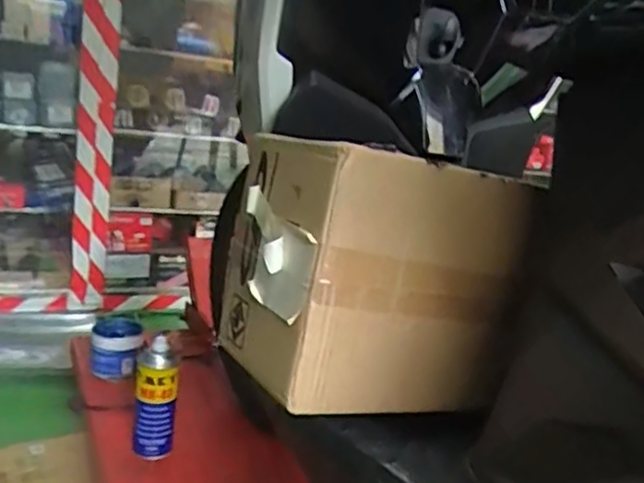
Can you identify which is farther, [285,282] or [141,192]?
[141,192]

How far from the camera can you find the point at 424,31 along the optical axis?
76.9 centimetres

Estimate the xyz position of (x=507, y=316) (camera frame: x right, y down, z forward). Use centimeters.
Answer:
(15.9, 6.4, 57.0)

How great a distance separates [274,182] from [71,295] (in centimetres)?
154.1

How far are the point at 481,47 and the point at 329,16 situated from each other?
19.6cm

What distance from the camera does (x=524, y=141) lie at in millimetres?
923

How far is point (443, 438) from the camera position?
23.13 inches

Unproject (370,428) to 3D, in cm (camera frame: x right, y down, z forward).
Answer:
(4.3, 16.6, 59.3)

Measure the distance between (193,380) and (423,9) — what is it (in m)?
0.821

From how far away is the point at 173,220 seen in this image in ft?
6.979

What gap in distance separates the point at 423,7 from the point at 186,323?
42.25 inches

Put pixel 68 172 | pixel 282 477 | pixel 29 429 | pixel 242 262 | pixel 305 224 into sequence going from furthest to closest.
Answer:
pixel 68 172
pixel 29 429
pixel 282 477
pixel 242 262
pixel 305 224

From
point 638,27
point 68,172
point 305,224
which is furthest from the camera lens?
point 68,172

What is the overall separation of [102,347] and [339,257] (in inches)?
35.85

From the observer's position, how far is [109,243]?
6.563ft

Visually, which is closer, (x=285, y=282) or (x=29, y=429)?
(x=285, y=282)

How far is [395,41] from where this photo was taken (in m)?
0.826

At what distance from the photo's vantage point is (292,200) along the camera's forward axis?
55.5 cm

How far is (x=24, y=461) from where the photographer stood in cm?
125.7

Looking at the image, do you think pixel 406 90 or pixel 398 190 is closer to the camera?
pixel 398 190

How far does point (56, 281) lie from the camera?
1946 mm

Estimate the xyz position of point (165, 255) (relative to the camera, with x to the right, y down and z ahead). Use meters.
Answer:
(-0.479, 0.044, 2.044)

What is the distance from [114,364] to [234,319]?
772 millimetres
